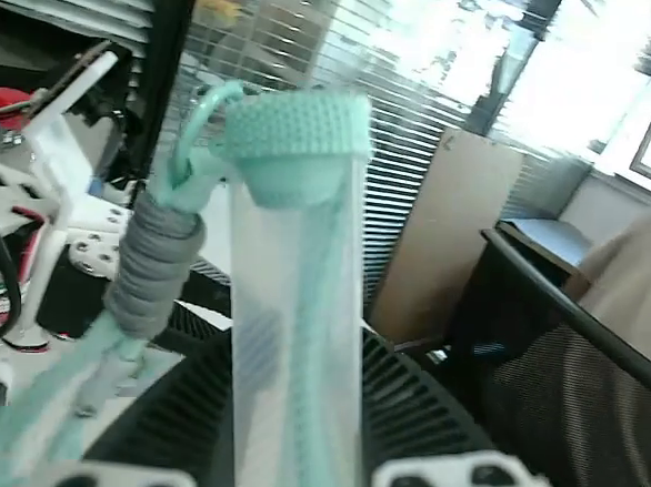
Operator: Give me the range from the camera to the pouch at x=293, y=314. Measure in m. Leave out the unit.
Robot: 0.099
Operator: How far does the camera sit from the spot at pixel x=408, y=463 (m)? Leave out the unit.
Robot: 0.080
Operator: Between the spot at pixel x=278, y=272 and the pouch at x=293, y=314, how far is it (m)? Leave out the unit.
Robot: 0.009
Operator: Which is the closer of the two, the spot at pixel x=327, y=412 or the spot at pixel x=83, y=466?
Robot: spot at pixel x=83, y=466
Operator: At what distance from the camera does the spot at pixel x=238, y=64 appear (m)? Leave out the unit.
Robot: 0.956
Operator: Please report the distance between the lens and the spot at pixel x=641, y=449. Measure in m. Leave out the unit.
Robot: 0.612
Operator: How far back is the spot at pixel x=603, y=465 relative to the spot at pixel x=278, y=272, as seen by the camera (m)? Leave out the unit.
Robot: 0.539
